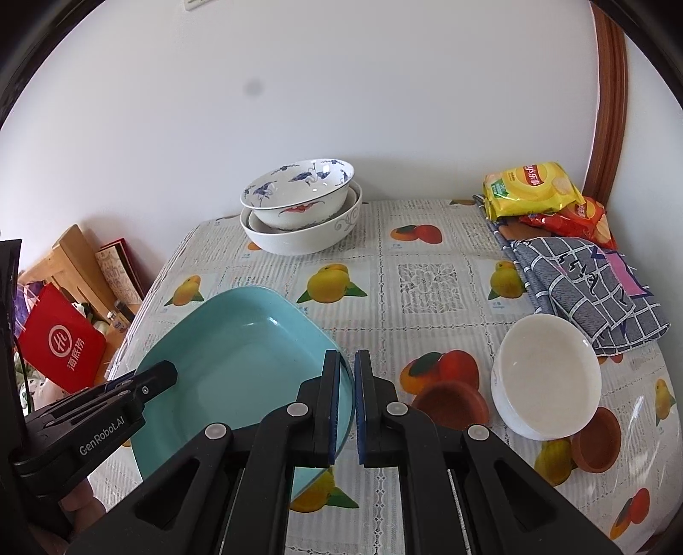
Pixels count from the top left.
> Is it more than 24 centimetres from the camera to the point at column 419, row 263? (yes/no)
yes
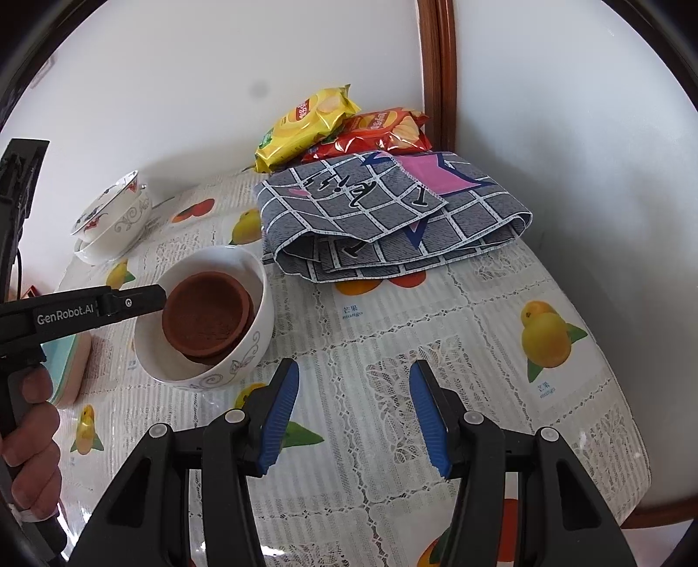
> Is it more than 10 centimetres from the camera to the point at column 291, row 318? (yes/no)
yes
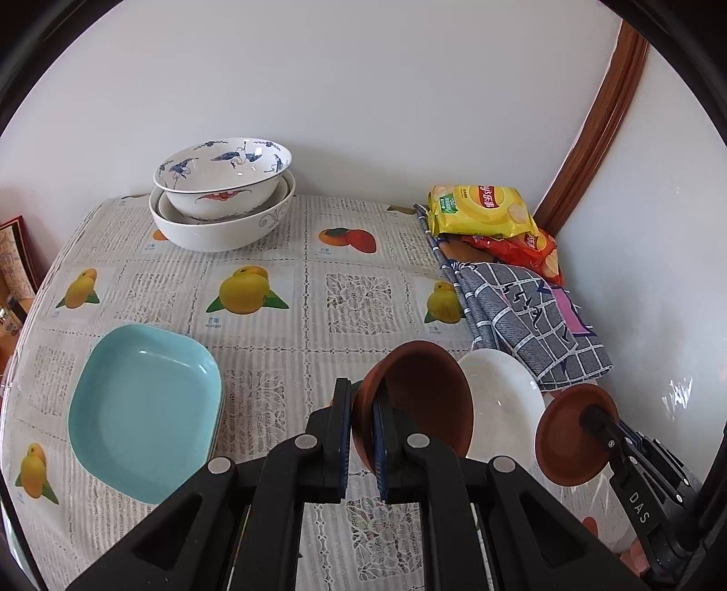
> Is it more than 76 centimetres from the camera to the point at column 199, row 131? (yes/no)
no
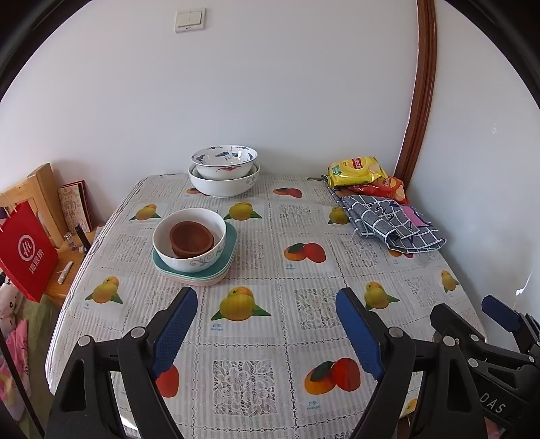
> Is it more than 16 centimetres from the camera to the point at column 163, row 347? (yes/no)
no
